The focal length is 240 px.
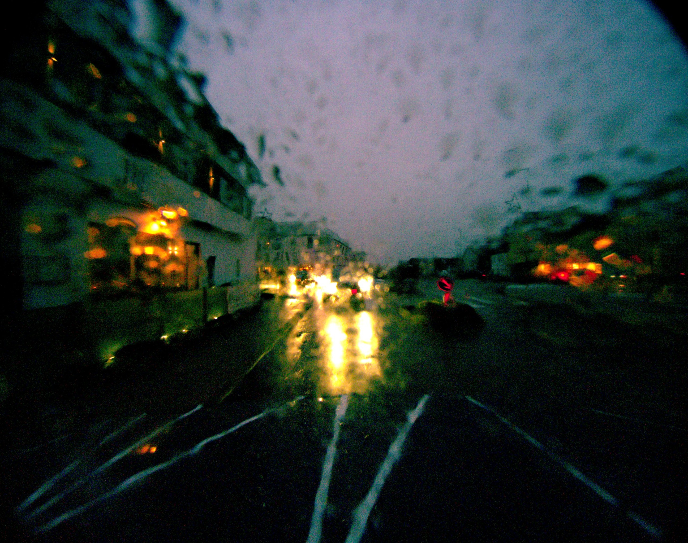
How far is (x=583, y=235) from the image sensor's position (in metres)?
30.2

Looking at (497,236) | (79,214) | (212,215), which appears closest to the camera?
(79,214)

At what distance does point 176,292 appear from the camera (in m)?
8.84

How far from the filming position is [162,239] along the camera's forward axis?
7442 mm

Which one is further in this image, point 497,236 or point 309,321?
point 497,236

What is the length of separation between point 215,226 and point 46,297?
6728mm

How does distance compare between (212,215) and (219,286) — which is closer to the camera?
(212,215)

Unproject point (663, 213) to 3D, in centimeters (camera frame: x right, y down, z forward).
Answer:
(3483, -662, 2648)

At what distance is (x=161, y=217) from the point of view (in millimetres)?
7251

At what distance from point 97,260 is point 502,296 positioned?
16.9m

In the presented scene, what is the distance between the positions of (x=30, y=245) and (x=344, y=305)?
9.24 metres

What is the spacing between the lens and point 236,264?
12.9 metres

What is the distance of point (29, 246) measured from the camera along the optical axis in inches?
166

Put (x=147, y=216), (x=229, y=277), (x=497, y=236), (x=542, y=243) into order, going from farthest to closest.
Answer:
(x=497, y=236) → (x=542, y=243) → (x=229, y=277) → (x=147, y=216)

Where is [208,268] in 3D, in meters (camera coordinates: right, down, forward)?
(-5.67, -0.22, 10.01)

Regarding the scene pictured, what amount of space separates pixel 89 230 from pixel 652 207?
44542 mm

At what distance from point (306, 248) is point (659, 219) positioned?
49.9 m

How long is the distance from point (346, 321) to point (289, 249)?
47.2 meters

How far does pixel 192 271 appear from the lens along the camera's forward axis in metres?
9.36

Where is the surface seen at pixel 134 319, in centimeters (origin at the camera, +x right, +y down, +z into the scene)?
(-330, 71, 379)

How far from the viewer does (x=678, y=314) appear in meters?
7.34

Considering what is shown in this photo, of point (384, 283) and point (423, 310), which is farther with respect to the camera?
point (384, 283)

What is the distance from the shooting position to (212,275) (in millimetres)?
10348
